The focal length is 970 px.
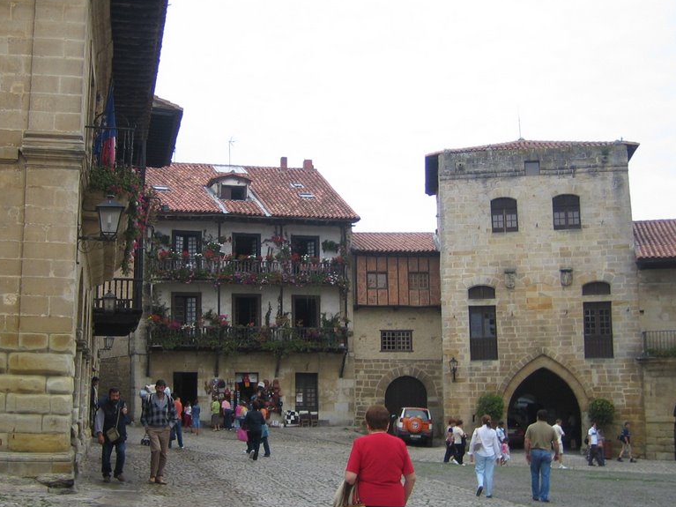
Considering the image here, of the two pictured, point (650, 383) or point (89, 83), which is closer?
point (89, 83)

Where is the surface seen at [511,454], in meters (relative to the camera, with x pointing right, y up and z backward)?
(6.28, -7.27, -35.07)

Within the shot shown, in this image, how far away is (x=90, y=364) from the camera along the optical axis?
21091 millimetres

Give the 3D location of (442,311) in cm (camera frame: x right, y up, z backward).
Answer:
(423, -237, -3952)

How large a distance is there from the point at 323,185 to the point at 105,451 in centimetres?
3002

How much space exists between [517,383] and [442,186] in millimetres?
8485

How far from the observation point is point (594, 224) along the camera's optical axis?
38856 millimetres

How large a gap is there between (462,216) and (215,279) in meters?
10.3

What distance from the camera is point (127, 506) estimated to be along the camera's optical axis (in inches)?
478

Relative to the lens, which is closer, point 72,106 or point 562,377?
point 72,106

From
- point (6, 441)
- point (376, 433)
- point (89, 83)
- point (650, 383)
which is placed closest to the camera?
point (376, 433)

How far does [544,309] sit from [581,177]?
5.51 meters

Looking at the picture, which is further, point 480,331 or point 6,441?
point 480,331

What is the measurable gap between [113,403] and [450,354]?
24713 millimetres

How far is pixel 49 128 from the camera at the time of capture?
42.8 ft

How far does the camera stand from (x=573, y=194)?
129ft

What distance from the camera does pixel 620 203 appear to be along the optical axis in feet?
128

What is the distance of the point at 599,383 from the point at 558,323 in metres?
2.82

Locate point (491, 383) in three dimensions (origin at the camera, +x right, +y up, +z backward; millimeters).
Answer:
(6054, -5122, -38319)

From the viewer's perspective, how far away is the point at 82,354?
53.5ft

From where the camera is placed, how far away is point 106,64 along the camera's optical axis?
17.6 meters

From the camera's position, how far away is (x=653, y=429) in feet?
121

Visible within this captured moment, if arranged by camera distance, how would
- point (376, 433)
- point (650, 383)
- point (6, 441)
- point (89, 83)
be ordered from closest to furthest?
1. point (376, 433)
2. point (6, 441)
3. point (89, 83)
4. point (650, 383)
